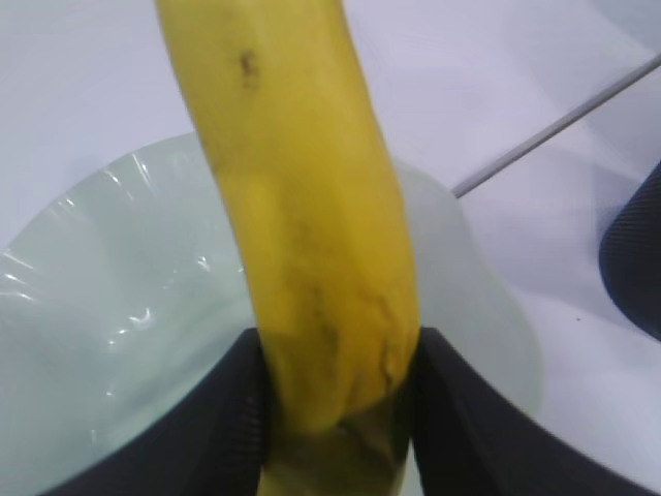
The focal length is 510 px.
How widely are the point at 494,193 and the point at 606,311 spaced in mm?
75

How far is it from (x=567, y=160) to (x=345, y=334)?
0.741 feet

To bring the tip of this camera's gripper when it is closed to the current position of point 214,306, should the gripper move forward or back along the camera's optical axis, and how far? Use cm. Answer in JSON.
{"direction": "forward", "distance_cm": 11.4}

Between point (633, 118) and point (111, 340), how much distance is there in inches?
11.31

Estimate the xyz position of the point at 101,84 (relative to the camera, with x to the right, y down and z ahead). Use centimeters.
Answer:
(-14.2, -9.1, 31.6)

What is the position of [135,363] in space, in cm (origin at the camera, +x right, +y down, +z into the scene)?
(-8.5, 5.8, 22.4)

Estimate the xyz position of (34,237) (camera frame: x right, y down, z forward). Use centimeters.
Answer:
(-12.6, 0.3, 21.8)

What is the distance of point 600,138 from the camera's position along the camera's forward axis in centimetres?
27.3

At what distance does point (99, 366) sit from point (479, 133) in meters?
0.22

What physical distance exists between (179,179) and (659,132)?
9.78 inches

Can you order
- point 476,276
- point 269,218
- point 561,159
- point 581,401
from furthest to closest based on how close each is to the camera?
point 561,159 > point 476,276 > point 581,401 > point 269,218

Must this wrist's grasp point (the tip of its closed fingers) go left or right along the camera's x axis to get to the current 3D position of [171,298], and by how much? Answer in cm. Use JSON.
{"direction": "left", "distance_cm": 7.5}

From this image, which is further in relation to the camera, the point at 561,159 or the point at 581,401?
the point at 561,159

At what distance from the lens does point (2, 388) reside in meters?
0.20

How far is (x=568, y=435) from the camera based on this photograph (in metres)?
0.21

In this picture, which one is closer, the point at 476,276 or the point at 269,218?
the point at 269,218

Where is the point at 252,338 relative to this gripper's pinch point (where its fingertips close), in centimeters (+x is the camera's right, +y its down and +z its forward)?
(-1.9, -0.8, -0.9)

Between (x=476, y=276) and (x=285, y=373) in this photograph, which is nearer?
(x=285, y=373)

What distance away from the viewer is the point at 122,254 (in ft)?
0.74

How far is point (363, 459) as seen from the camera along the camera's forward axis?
93mm

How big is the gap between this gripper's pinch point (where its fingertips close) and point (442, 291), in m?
0.12

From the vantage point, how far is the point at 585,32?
1.013ft

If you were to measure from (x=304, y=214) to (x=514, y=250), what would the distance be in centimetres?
19.2

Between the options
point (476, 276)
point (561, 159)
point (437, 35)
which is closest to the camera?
point (476, 276)

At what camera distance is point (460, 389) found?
0.292ft

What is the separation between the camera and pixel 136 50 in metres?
0.33

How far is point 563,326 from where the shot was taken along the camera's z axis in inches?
8.93
